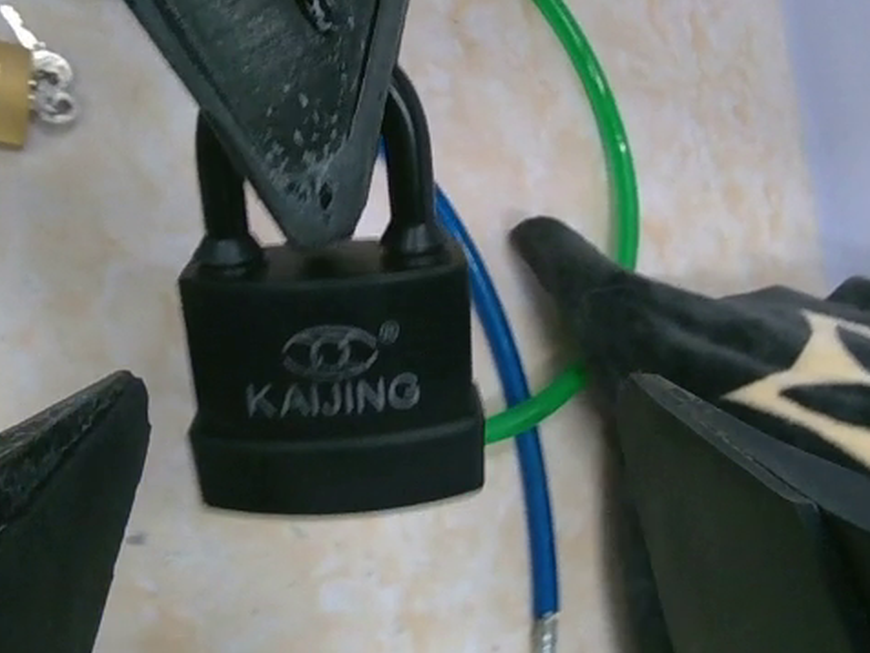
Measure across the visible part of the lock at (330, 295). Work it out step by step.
Real size ≈ 4.9 cm
Endpoints: (184, 311), (467, 281)
Size in the image = sqrt((467 - 184)^2 + (311 - 281)^2) = 285 px
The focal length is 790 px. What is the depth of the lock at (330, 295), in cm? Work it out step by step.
Distance = focal length * real size / size in the image = 790 * 4.9 / 285 = 13.6 cm
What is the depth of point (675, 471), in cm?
12.3
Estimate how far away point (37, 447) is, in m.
0.104
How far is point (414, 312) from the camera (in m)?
0.136
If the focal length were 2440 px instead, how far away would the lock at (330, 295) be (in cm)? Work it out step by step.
Distance = focal length * real size / size in the image = 2440 * 4.9 / 285 = 42.0 cm
